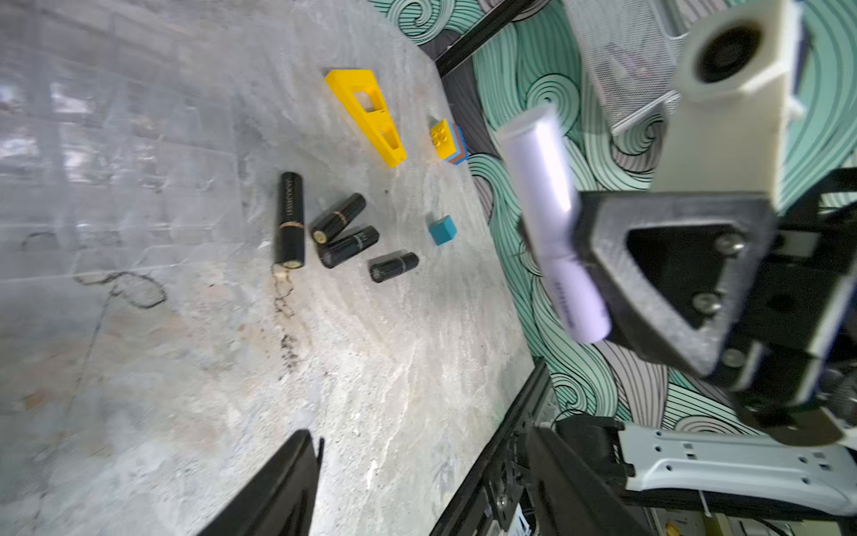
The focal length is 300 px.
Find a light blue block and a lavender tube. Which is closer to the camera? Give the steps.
Light blue block: pixel (442, 229), depth: about 46.4 cm
Lavender tube: pixel (531, 140), depth: about 8.6 cm
Comparison: 8.6 < 46.4
Answer: lavender tube
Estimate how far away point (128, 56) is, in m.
0.209
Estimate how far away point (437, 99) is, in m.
0.671
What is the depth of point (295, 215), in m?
0.260
